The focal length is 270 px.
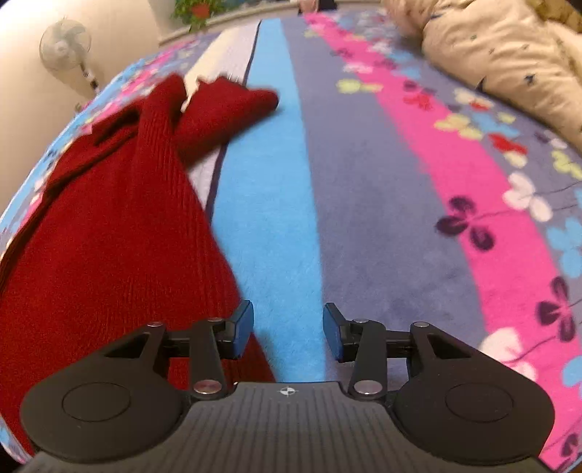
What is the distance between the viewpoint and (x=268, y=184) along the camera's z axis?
0.920 feet

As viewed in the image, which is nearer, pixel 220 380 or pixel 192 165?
pixel 220 380

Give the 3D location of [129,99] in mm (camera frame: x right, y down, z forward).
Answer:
(-495, -451, 657)

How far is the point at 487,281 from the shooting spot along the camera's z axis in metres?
0.179

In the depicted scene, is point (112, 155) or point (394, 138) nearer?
point (394, 138)

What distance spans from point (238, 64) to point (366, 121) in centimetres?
47.2

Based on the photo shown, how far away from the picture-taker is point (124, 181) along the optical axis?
322 millimetres

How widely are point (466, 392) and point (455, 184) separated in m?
0.258

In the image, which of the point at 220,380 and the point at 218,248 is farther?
the point at 218,248

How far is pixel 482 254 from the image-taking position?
19.3 cm

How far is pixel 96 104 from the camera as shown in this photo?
2.555 ft

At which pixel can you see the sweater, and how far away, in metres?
(109,255), 0.245 metres

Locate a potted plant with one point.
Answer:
[193,11]

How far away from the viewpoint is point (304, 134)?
12.96 inches

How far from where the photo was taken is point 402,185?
253 mm

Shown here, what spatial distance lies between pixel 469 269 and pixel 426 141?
183mm

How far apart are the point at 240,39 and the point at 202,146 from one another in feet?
2.813

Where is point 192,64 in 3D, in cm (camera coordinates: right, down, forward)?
(-31.5, -58.8, 71.7)

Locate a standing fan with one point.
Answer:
[66,44]

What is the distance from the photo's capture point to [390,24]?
2.542 feet
